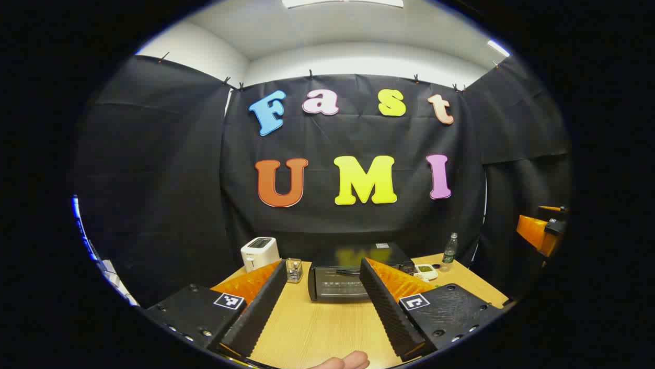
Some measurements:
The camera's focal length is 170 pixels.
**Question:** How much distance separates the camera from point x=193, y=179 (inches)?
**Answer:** ~25.6in

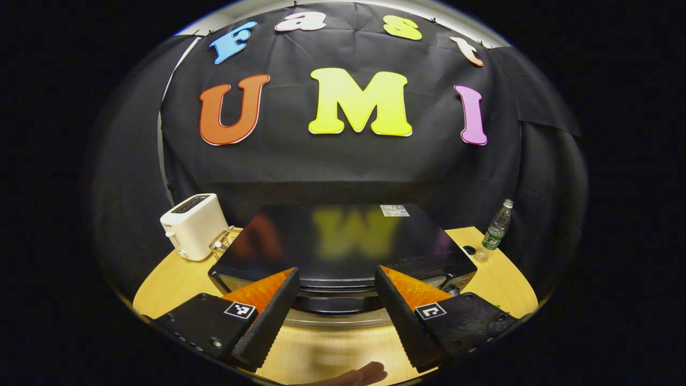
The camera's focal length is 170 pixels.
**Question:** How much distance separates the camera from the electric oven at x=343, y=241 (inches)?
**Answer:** ~7.8in

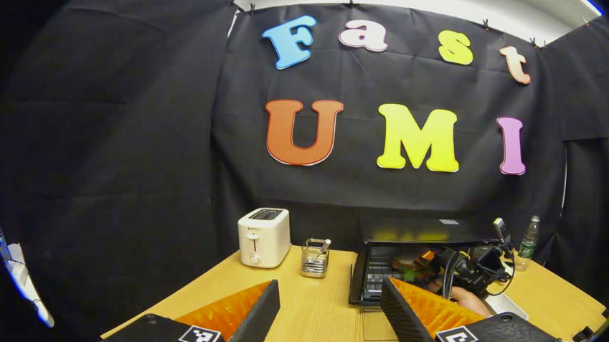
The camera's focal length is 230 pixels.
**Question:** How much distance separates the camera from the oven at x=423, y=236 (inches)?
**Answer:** ~15.1in

